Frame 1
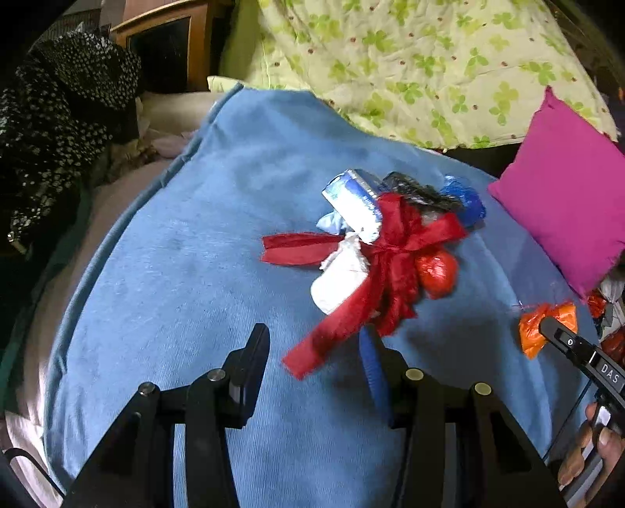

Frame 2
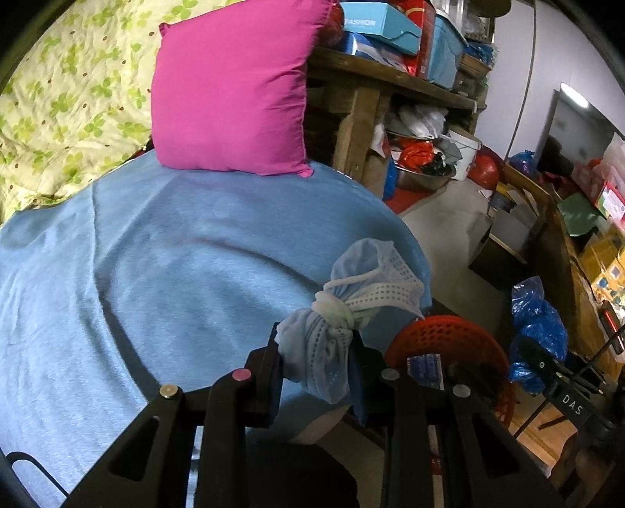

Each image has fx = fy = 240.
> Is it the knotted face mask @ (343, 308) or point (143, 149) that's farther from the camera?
point (143, 149)
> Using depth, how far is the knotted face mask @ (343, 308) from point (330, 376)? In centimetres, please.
3.2
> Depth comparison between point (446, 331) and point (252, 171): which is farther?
point (252, 171)
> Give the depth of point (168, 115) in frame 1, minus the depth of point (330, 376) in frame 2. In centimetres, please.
33.4
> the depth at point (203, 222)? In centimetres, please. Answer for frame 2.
32.8
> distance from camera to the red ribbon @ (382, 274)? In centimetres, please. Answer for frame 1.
18.2
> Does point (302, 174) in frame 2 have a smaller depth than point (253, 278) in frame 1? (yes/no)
no
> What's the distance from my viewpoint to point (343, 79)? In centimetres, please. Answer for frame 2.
40.5
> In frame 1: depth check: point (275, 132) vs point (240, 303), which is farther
point (275, 132)
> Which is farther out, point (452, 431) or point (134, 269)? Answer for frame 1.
point (134, 269)
